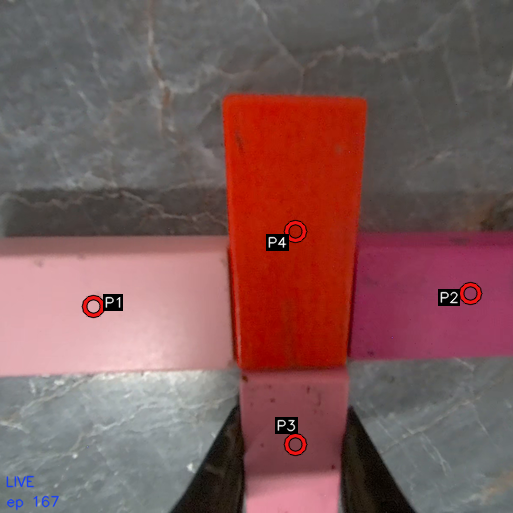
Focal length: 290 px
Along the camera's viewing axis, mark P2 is 3 in out.
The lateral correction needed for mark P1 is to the left.
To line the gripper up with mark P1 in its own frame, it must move 2 in up.
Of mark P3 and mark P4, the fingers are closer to mark P3.
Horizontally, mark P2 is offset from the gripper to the right.
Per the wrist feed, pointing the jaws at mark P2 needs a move up.
